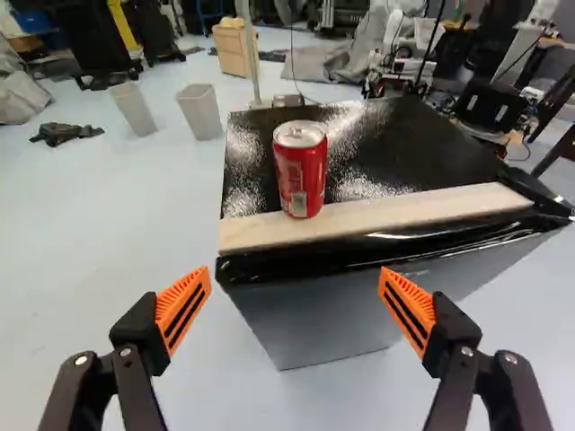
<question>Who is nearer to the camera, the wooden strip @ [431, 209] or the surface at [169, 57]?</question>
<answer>The wooden strip @ [431, 209].</answer>
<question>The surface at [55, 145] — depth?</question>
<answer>199.8 centimetres.</answer>
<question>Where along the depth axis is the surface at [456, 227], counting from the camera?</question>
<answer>27.7 centimetres.</answer>
